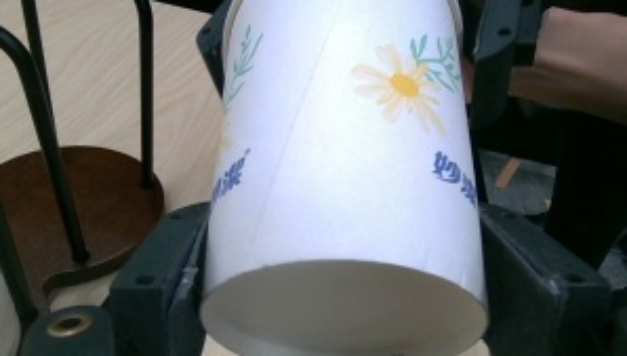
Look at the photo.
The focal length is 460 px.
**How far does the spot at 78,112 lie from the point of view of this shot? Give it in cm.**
34 cm.

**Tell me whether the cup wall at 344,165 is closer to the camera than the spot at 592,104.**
Yes.

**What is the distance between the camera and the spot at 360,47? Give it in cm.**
8 cm.

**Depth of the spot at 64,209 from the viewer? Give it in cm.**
20 cm.

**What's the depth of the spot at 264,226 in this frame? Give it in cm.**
7 cm.

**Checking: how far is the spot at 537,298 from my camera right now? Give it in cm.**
6 cm.

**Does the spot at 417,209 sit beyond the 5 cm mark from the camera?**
Yes.

